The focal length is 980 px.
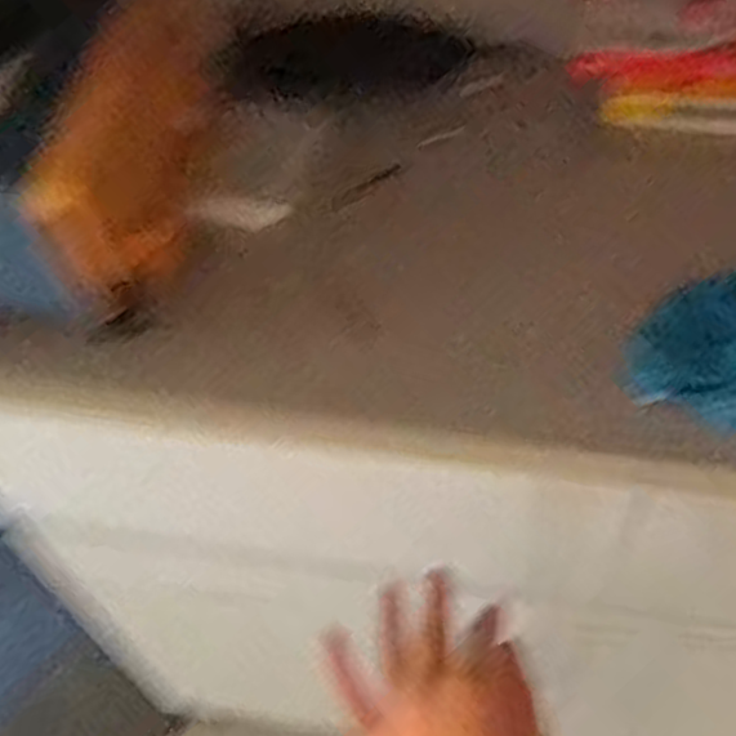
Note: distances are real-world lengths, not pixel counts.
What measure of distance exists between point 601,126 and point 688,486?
26.8 cm

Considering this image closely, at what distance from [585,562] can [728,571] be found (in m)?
0.157

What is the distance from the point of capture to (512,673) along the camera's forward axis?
44.9cm

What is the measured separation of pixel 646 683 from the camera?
1109mm

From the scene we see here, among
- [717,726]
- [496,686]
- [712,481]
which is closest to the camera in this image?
[496,686]

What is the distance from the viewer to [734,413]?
53.3 cm

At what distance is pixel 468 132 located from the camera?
680 millimetres

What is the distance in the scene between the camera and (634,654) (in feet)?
3.663

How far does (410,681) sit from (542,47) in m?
0.448

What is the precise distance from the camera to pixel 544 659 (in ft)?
3.735

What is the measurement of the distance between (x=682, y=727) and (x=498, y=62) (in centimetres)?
78.4

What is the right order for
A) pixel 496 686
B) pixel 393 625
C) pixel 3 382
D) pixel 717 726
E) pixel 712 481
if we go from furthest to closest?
pixel 717 726 > pixel 3 382 > pixel 712 481 > pixel 393 625 > pixel 496 686

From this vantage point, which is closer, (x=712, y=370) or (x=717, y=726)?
(x=712, y=370)

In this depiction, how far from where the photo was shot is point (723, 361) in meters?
0.537

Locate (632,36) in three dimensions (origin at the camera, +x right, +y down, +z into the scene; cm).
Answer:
(17.8, -22.3, 65.7)

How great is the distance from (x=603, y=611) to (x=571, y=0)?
0.720 m

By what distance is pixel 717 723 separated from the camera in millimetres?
1079

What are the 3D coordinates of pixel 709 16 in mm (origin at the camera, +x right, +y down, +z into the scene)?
(221, -227, 630)

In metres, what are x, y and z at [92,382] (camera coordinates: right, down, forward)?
(-0.172, 0.009, 0.619)

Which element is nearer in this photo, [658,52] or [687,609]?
[658,52]

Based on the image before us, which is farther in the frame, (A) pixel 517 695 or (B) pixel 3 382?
(B) pixel 3 382

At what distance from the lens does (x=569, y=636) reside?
1137mm

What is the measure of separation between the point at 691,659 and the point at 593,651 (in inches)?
4.24
